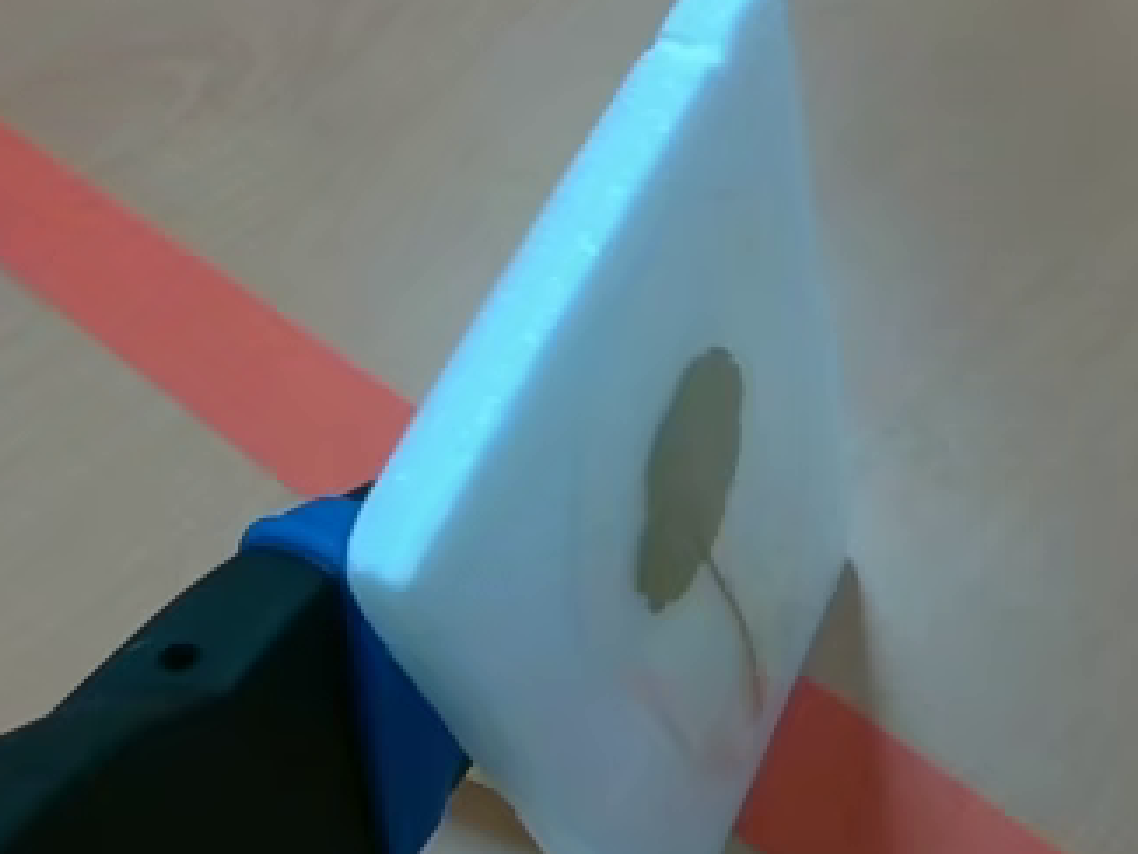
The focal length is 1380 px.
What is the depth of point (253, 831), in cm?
9.2
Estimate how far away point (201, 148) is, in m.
0.227
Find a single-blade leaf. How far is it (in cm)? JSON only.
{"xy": [698, 439], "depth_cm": 11.4}
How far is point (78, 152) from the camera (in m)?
0.229
